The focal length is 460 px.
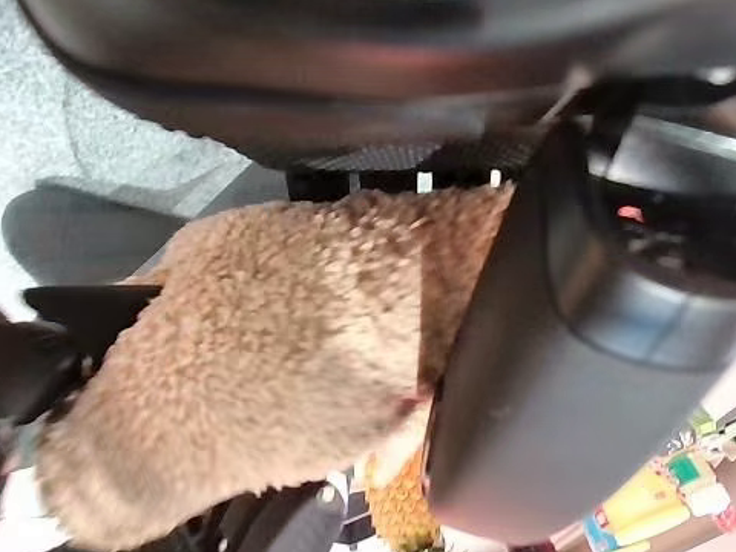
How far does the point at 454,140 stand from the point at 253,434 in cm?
7.1

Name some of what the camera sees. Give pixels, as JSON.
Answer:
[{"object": "cloth", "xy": [264, 354]}]

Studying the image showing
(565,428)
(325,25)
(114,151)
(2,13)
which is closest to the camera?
(325,25)

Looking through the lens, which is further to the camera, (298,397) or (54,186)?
(54,186)

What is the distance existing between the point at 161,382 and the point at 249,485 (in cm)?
3.0

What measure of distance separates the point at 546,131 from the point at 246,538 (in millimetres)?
152

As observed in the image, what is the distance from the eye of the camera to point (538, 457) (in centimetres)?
7.4

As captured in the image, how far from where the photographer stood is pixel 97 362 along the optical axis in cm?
12.3

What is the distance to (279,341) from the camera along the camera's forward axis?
0.313 feet

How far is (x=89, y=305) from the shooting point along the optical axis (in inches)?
5.14

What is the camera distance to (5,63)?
565 mm

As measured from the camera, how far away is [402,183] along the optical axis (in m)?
0.105

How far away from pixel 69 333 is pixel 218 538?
0.261 ft

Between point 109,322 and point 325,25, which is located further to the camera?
point 109,322

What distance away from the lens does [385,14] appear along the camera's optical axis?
4.5 centimetres

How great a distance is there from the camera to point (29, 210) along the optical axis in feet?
2.225

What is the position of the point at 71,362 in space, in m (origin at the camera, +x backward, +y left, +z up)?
(-0.123, 0.074, -0.022)

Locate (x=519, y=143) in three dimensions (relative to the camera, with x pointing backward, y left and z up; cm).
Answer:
(-6.9, -2.3, 2.0)
